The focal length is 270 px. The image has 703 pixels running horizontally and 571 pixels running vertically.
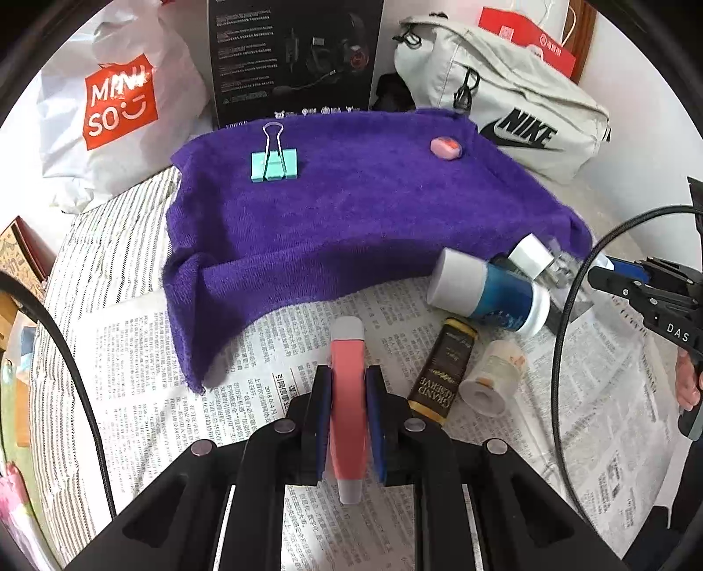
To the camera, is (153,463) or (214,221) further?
(214,221)

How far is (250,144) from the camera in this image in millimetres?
229

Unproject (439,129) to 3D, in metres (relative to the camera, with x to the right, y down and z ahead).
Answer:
(0.119, -0.225, 0.278)

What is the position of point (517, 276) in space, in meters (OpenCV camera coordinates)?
(0.104, -0.018, 0.140)

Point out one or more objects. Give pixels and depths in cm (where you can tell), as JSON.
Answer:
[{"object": "small white jar", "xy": [494, 377], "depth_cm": 11.2}, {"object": "small pink jar", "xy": [445, 146], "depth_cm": 25.5}, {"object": "dark tube", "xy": [442, 373], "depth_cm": 13.2}, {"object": "blue-and-white bottle", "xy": [487, 294], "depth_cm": 13.6}, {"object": "black headset box", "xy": [295, 57]}, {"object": "white shopping bag", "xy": [114, 110]}]

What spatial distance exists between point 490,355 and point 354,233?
4.73 inches

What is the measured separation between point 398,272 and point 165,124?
28.2 centimetres

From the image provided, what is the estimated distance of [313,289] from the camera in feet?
0.487

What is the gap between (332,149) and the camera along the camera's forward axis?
25.3 centimetres

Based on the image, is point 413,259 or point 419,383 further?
point 413,259

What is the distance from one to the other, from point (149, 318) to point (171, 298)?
0.218ft

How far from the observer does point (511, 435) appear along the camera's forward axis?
0.120 meters

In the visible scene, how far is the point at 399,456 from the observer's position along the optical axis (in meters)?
0.067

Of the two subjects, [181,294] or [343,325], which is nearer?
[181,294]

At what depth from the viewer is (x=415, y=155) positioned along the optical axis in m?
0.262

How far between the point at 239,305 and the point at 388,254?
0.278ft

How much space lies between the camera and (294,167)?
0.215m

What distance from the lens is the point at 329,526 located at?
0.094 m
